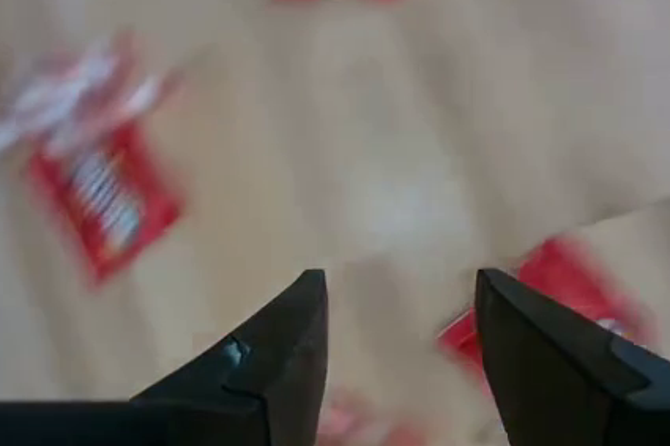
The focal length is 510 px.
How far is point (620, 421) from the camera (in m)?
0.061
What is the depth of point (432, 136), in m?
0.238
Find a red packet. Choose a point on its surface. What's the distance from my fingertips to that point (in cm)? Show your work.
Where the fingertips would meet: at (415, 298), depth ≈ 10.9 cm
Red packet: at (111, 199), depth ≈ 26.8 cm
Forward = object depth − fingertip depth = 26.8 − 10.9 = 15.9 cm
Right of the fingertips ≈ -14.4 cm
Down from the fingertips ≈ -2.5 cm
Straight-line distance = √(forward² + right² + down²) = √(15.9² + (-14.4)² + (-2.5)²) = 21.6 cm
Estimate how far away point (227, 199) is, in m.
0.261
